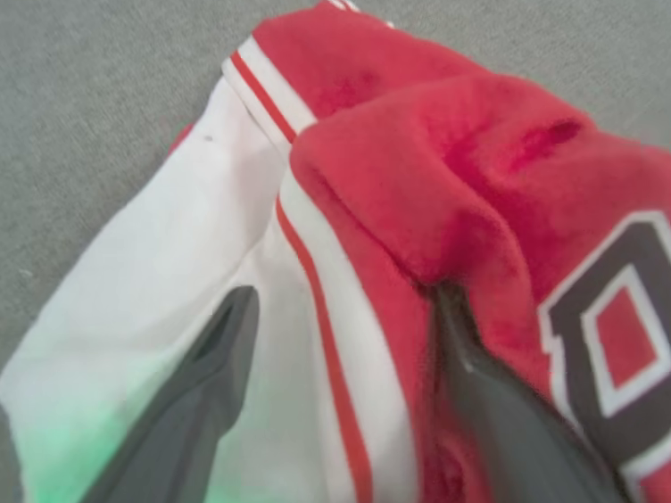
Query: Please tell me the depth of the point at (515, 388) as seen from the camera.
Result: 73 mm
Query: Give me the range from the camera to the point at (133, 177).
Result: 164 mm
Query: hey which is further back, the point at (263, 111) or the point at (435, 283)
Result: The point at (263, 111)
Query: whats closer to the camera the point at (469, 399) or the point at (242, 251)
Result: The point at (469, 399)
Query: Can you tell how far the point at (188, 71) is from the camera?
Result: 179 mm
Query: Estimate the distance that separates the point at (263, 111) and the point at (242, 251).
Result: 45 mm
